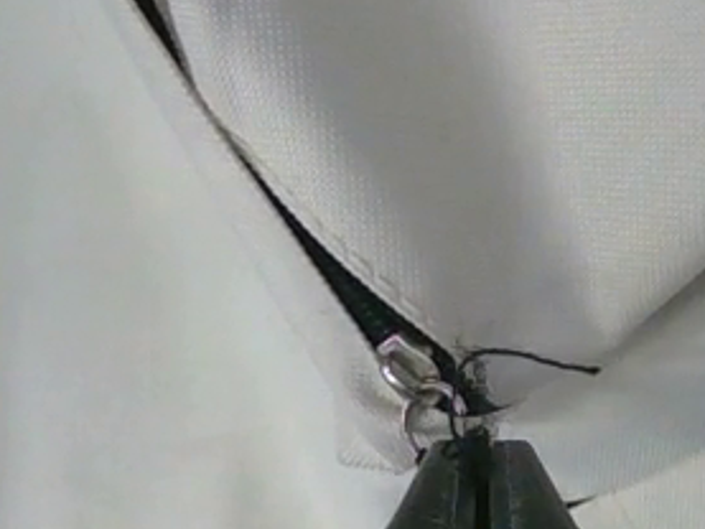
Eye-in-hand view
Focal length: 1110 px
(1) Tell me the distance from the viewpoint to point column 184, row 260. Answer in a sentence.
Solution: Along the camera's viewing axis, point column 184, row 260 is 25.2 centimeters out.
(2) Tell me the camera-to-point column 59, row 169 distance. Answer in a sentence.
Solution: Point column 59, row 169 has a depth from the camera of 26.6 centimeters.
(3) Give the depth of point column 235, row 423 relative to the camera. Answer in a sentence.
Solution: The camera is separated from point column 235, row 423 by 25.5 centimeters.
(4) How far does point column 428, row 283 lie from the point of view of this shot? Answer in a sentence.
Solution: In this image, the depth of point column 428, row 283 is roughly 17.1 centimeters.
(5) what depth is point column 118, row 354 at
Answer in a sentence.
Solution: In this image, the depth of point column 118, row 354 is roughly 26.7 centimeters.
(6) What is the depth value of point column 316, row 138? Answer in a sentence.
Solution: The estimated depth of point column 316, row 138 from the camera is 17.0 centimeters.
